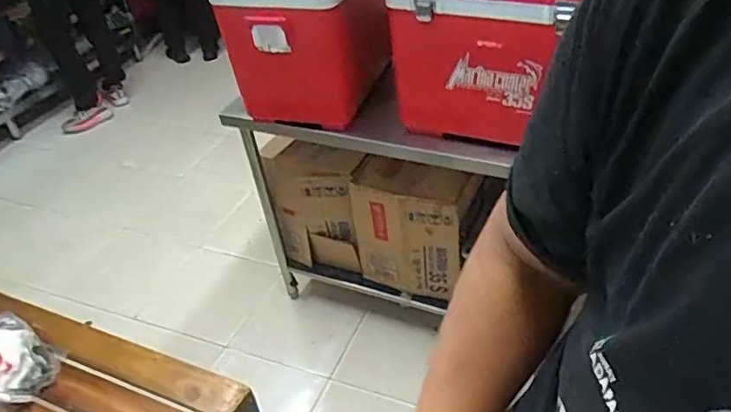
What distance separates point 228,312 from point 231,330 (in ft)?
0.245

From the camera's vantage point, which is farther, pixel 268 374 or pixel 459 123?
pixel 268 374

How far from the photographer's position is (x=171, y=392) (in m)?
1.284

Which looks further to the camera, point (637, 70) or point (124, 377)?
point (124, 377)

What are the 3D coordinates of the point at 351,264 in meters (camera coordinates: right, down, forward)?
(-0.043, 0.185, 1.786)

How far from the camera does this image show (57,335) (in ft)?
4.585

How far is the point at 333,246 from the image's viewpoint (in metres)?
1.774

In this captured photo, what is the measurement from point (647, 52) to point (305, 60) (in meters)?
1.203

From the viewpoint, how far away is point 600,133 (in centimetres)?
28.3

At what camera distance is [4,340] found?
132.9 cm

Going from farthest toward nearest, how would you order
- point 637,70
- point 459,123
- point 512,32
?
point 459,123, point 512,32, point 637,70

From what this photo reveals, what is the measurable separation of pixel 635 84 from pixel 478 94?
1042 millimetres

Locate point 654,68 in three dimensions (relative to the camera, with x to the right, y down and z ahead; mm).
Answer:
(130, -62, 245)

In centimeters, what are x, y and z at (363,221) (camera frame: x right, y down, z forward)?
(-0.4, 4.7, 166.1)

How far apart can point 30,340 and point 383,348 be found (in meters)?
0.925

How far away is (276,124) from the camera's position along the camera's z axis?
1.500 meters

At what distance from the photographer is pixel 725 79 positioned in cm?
21.6

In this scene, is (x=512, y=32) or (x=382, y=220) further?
(x=382, y=220)

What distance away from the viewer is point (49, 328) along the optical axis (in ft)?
4.635

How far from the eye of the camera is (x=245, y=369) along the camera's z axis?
184.9 cm

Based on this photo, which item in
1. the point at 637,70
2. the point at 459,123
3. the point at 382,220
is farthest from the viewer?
the point at 382,220

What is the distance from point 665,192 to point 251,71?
4.296ft

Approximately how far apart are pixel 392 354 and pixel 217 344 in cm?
58.6
